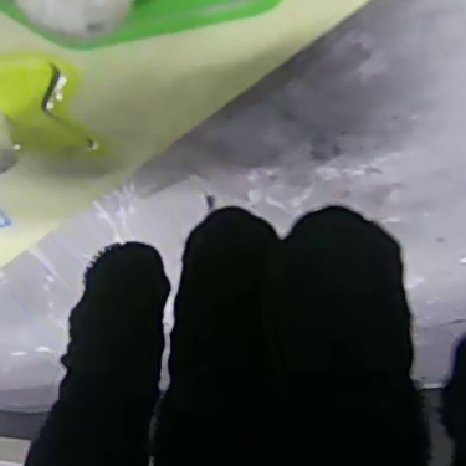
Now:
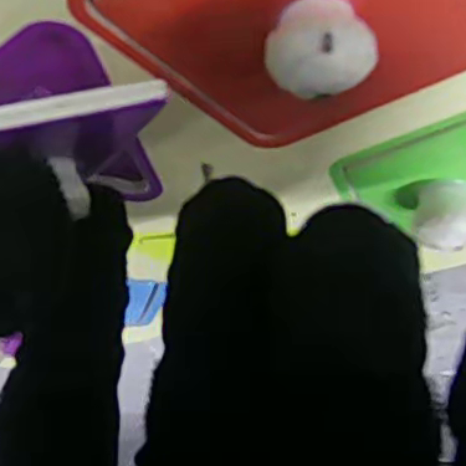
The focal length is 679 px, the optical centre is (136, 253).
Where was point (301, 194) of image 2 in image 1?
out of view
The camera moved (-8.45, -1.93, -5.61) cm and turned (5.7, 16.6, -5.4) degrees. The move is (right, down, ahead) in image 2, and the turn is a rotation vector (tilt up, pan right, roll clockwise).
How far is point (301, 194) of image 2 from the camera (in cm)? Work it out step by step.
Same point in image 1: out of view, so can't triangulate
Depth by eye: about 13.6 cm
